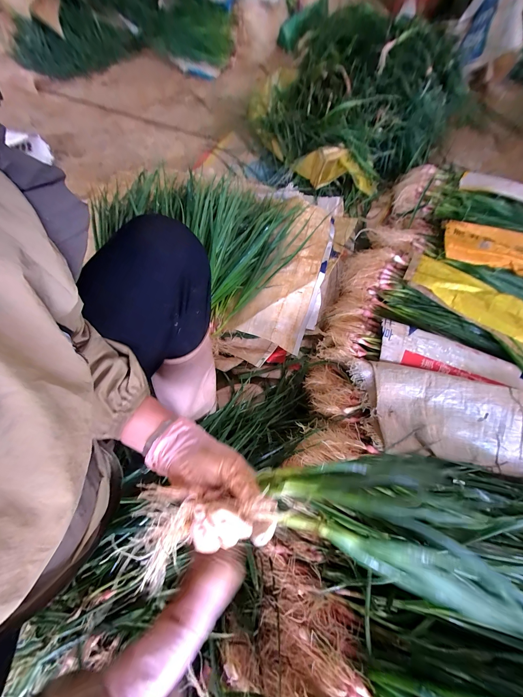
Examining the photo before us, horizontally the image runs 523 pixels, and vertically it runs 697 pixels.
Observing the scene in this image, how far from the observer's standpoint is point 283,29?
152.4cm

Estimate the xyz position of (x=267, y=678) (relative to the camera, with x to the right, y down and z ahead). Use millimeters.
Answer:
(9, 482, 383)

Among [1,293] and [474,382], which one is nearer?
[1,293]

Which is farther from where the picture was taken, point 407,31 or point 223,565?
point 407,31

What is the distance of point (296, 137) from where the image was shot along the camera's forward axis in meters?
1.12

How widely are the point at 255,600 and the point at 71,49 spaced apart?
2262 mm

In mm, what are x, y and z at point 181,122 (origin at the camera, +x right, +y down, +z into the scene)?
(-407, -1144, 1353)

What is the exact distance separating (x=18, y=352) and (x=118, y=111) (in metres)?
1.79

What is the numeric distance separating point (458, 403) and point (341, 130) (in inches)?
44.57

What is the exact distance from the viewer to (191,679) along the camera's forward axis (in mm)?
424

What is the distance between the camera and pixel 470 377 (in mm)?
530

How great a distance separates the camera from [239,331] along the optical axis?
0.72 m

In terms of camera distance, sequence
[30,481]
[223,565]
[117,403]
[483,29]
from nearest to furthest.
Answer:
[30,481] → [117,403] → [223,565] → [483,29]

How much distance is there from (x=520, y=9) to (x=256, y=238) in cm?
152.2

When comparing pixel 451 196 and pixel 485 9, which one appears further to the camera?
pixel 485 9

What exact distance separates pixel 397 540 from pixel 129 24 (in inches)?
94.56

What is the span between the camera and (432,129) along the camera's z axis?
1.01m

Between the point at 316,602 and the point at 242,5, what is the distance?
245.1cm

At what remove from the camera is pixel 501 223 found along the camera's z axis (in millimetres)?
817

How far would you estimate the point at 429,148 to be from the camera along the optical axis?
1.08 m

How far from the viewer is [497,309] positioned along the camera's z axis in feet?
1.97

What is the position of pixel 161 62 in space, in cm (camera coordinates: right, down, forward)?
(-55.0, -157.7, 147.6)

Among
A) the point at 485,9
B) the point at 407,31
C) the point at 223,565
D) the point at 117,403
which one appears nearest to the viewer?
the point at 117,403
